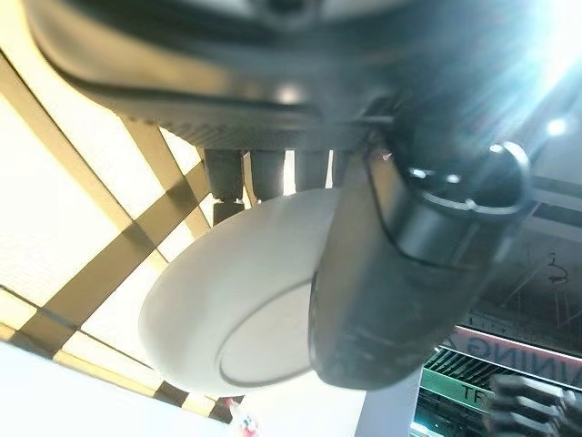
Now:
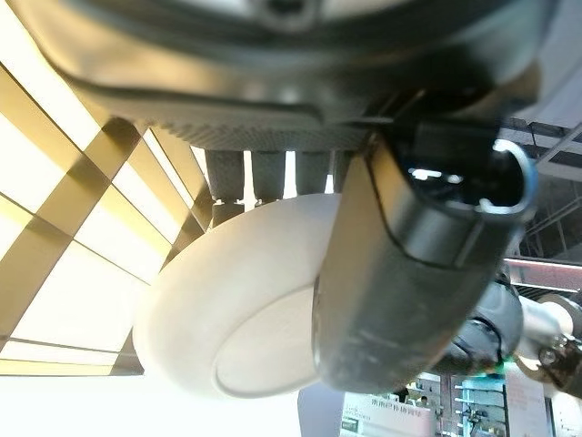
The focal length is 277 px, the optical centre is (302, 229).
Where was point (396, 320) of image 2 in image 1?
on the gripper
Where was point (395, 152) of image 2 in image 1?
on the gripper
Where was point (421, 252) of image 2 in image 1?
on the gripper
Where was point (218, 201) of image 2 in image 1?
on the gripper
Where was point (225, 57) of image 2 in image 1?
on the gripper
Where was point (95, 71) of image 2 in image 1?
on the gripper
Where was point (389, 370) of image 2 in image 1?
on the gripper
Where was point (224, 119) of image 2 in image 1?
on the gripper
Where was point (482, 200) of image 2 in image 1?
on the gripper
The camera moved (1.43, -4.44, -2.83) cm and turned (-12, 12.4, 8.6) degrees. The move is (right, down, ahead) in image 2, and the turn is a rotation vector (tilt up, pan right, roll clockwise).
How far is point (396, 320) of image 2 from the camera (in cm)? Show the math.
In image 1: it moves with the camera, so can't triangulate
Estimated depth ≈ 6.2 cm
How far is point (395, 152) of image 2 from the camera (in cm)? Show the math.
In image 1: it moves with the camera, so can't triangulate
Estimated depth ≈ 5.1 cm
